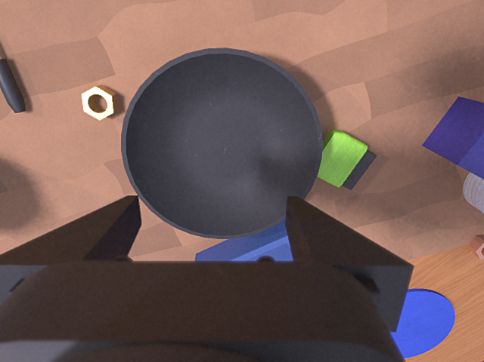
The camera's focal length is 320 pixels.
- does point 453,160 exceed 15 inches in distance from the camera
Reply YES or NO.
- NO.
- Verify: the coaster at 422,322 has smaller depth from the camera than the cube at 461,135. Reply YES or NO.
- NO.
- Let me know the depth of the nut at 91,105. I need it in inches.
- Looks like 8.5 inches.
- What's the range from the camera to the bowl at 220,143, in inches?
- The depth is 9.1 inches.
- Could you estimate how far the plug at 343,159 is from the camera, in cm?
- I'd estimate 23.4 centimetres.
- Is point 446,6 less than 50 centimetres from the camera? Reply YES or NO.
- YES.
